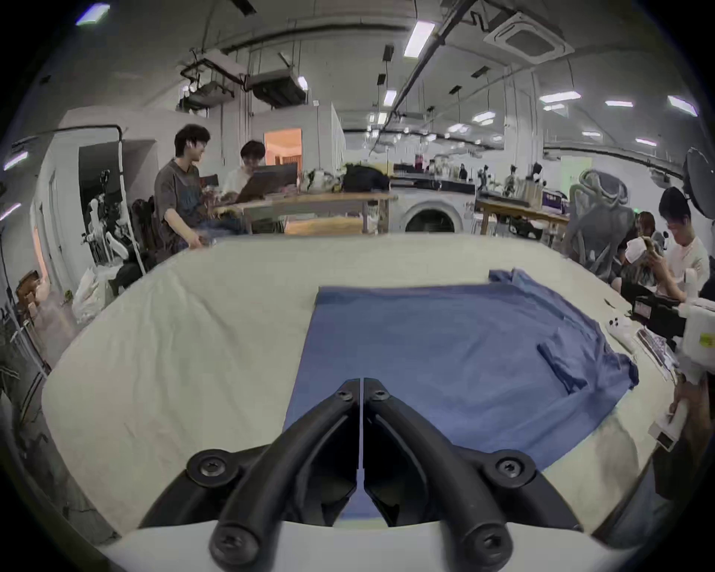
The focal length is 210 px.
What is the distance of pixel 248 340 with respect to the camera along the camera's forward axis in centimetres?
32.1

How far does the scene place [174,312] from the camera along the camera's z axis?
0.367m

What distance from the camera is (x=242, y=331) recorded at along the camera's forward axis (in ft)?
1.106

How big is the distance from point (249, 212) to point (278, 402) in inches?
49.81

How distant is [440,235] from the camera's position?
945mm

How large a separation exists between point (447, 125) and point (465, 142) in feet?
3.138

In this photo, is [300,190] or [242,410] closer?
[242,410]

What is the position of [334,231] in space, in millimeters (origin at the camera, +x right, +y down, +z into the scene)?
(-164, -395, 1463)

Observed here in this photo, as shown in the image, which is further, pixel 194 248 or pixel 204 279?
pixel 194 248

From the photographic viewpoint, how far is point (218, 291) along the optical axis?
460 mm

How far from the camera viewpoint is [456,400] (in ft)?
0.746

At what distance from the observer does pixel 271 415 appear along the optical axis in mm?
213

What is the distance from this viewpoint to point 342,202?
98.9 centimetres

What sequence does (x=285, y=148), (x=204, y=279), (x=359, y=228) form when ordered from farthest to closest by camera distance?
(x=285, y=148) → (x=359, y=228) → (x=204, y=279)

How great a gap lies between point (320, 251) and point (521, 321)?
628 millimetres

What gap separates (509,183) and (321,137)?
4986 mm

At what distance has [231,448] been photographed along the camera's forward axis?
0.547 ft

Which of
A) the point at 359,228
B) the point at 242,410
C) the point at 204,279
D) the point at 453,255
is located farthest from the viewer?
the point at 359,228

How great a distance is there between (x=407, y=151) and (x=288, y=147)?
4239 millimetres

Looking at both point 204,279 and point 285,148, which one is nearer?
point 204,279

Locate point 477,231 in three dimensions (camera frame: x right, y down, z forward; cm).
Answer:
(83.8, -38.7, 129.8)

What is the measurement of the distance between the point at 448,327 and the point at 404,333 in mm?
84

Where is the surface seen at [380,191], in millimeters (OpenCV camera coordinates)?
(128, -547, 1136)
